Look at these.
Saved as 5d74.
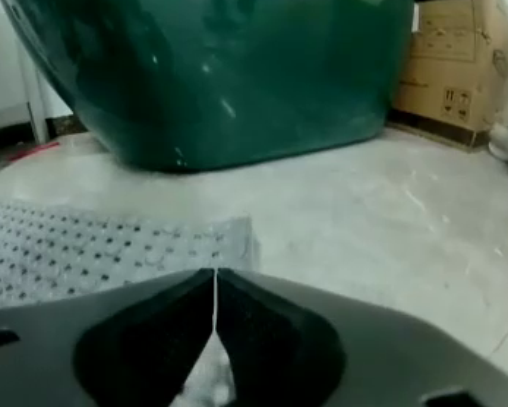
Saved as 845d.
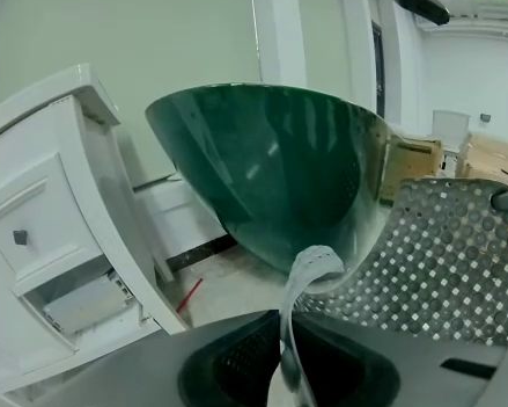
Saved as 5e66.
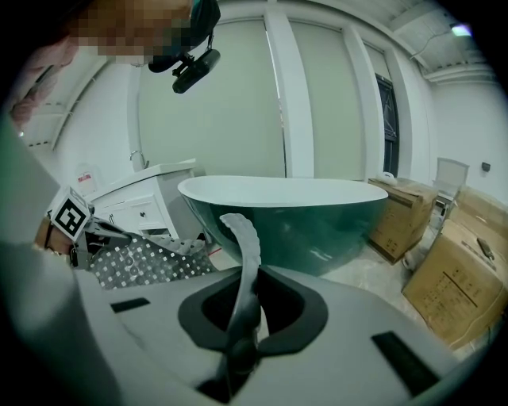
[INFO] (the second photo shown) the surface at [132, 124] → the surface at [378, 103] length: 261.0cm
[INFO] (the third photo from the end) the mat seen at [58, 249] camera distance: 23.4cm
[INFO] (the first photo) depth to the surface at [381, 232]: 31.1cm
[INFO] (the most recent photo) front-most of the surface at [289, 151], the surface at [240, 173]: The surface at [289, 151]
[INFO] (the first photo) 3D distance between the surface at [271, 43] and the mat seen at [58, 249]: 46.4cm
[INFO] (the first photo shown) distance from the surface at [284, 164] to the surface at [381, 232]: 25.4cm
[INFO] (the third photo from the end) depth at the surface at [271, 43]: 32.0cm
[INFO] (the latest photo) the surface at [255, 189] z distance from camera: 95.6cm
